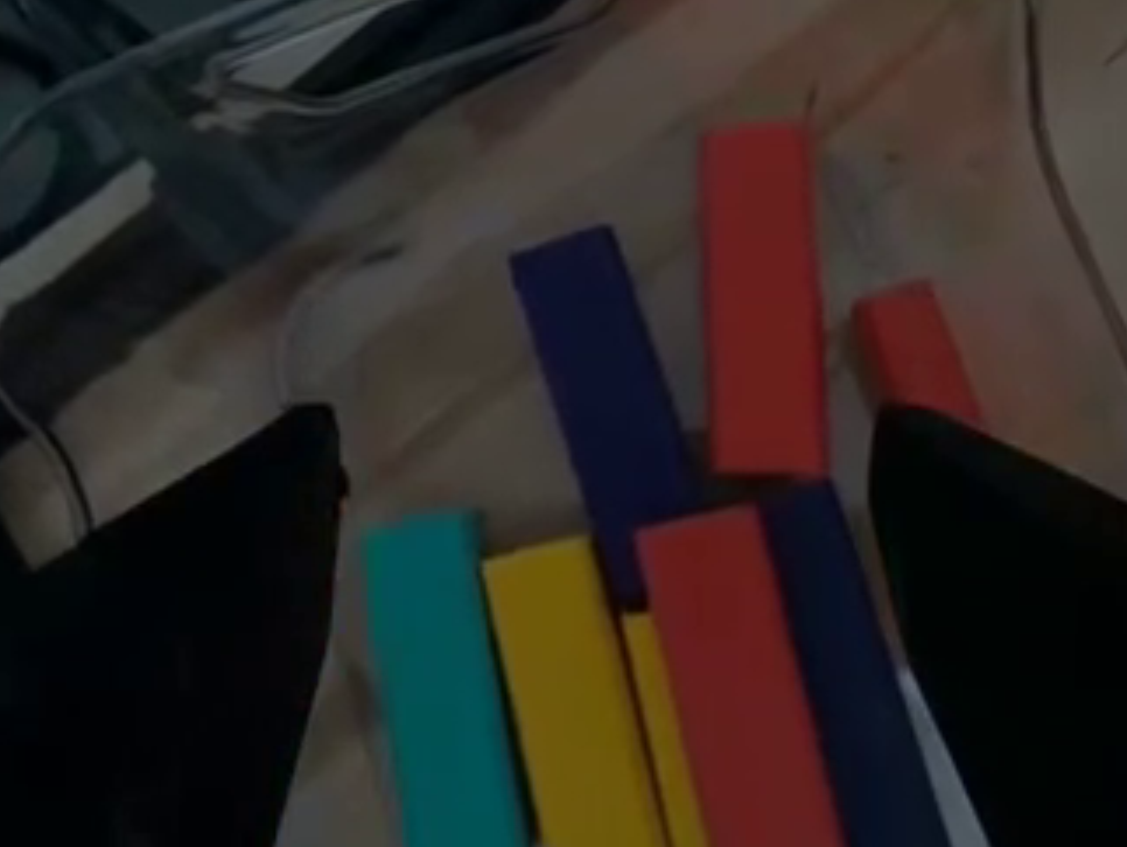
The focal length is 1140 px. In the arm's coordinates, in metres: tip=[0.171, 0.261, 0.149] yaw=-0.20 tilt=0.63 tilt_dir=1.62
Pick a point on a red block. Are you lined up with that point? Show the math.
Red block: at (705, 554)
Where the gripper would land if it went straight down: (681, 515)
Offset right in the picture ≈ 0.005 m
Offset up in the picture ≈ -0.008 m
Picture right, in the arm's axes = (cos(yaw), sin(yaw)) = (cos(-0.20), sin(-0.20)) = (0.980, -0.199)
Picture up, in the arm's axes = (-sin(yaw), cos(yaw)) = (0.199, 0.980)
Move = offset right × picture right + offset up × picture up = 0.005 × (0.980, -0.199) + (-0.008) × (0.199, 0.980) = (0.003, -0.009) m
New position = tip + move = (0.171, 0.261) + (0.003, -0.009) = (0.174, 0.252) m
Distance to move = √(0.003² + (-0.009)²) = 0.009 m
Lined up (within 0.02 m)? 0.009 < 0.02, so yes
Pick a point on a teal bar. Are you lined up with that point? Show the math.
Teal bar: at (463, 820)
Where the gripper would land if it went straight down: (681, 515)
Offset right in the picture ≈ -0.046 m
Offset up in the picture ≈ -0.060 m
Picture right, in the arm's axes = (cos(yaw), sin(yaw)) = (cos(-0.20), sin(-0.20)) = (0.980, -0.199)
Picture up, in the arm's axes = (-sin(yaw), cos(yaw)) = (0.199, 0.980)
Move = offset right × picture right + offset up × picture up = -0.046 × (0.980, -0.199) + (-0.060) × (0.199, 0.980) = (-0.057, -0.050) m
New position = tip + move = (0.171, 0.261) + (-0.057, -0.050) = (0.114, 0.211) m
Distance to move = √((-0.057)² + (-0.050)²) = 0.076 m
Lined up (within 0.02 m)? 0.076 ≥ 0.02, so no
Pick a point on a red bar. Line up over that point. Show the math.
Red bar: at (761, 215)
Where the gripper would land if it went straight down: (681, 515)
Offset right in the picture ≈ 0.019 m
Offset up in the picture ≈ 0.063 m
Picture right, in the arm's axes = (cos(yaw), sin(yaw)) = (cos(-0.20), sin(-0.20)) = (0.980, -0.199)
Picture up, in the arm's axes = (-sin(yaw), cos(yaw)) = (0.199, 0.980)
Move = offset right × picture right + offset up × picture up = 0.019 × (0.980, -0.199) + 0.063 × (0.199, 0.980) = (0.031, 0.058) m
New position = tip + move = (0.171, 0.261) + (0.031, 0.058) = (0.202, 0.319) m
Distance to move = √(0.031² + 0.058²) = 0.066 m
Lined up to begin with (within 0.02 m)? 0.066 ≥ 0.02, so no
